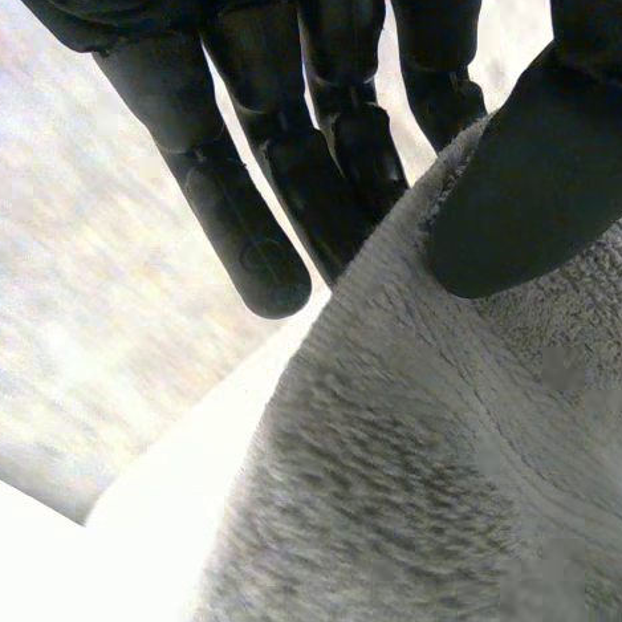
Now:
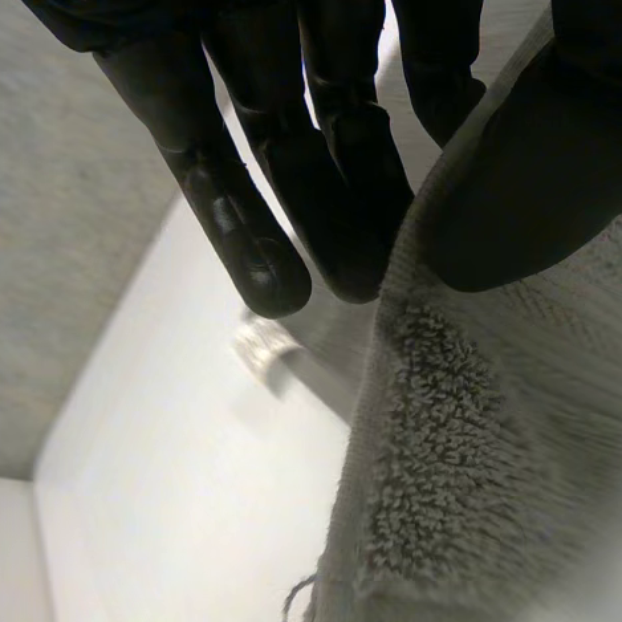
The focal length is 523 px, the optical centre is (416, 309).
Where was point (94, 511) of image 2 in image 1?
[142, 599]
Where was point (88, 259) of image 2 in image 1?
[222, 330]
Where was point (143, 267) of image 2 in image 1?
[266, 352]
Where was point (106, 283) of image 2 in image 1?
[228, 356]
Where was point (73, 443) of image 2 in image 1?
[140, 506]
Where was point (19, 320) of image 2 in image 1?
[142, 367]
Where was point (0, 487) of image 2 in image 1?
[56, 524]
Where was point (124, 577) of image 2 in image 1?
out of view
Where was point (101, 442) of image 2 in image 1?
[171, 520]
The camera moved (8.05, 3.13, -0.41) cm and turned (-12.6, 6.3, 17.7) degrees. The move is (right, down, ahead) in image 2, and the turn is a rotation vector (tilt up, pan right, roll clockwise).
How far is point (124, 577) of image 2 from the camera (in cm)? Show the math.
Same point in image 1: out of view, so can't triangulate
Depth ≈ 38.4 cm
